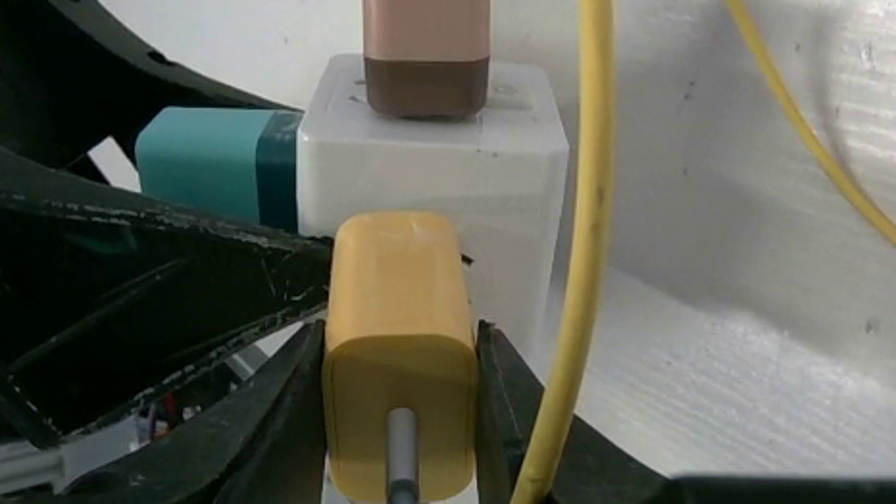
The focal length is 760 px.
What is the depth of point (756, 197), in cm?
18.9
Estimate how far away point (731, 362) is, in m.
0.198
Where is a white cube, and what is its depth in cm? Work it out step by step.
Position in the image: (489, 168)
Edges: (296, 172), (558, 216)
Span in pixels = √((558 - 296)² + (216 - 172)²) = 266 px
Real span ≈ 5.7 cm
Distance = focal length · real span / span in pixels = 760 · 5.7 / 266 = 16.3 cm
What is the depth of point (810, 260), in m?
0.180
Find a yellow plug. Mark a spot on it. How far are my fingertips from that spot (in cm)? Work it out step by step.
Where the fingertips would meet: at (403, 344), depth ≈ 14.9 cm
Yellow plug: at (400, 341), depth ≈ 12.5 cm
Ahead = object depth - fingertip depth = 12.5 - 14.9 = -2.4 cm
Right of the fingertips ≈ 0.0 cm
Down from the fingertips ≈ -0.3 cm
Distance = √(ahead² + right² + down²) = √((-2.4)² + 0.0² + (-0.3)²) = 2.4 cm
